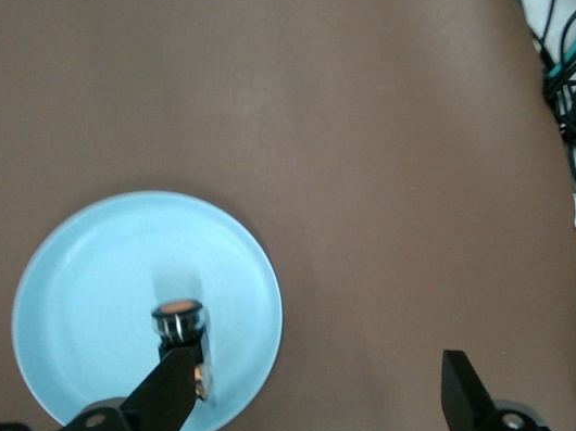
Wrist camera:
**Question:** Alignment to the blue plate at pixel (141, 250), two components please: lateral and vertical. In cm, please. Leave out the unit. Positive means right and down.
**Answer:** [-14, -2]

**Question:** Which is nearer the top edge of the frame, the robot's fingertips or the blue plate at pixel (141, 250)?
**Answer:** the blue plate at pixel (141, 250)

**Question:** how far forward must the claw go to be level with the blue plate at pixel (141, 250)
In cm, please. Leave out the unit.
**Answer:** 16

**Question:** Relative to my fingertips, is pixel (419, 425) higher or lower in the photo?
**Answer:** lower

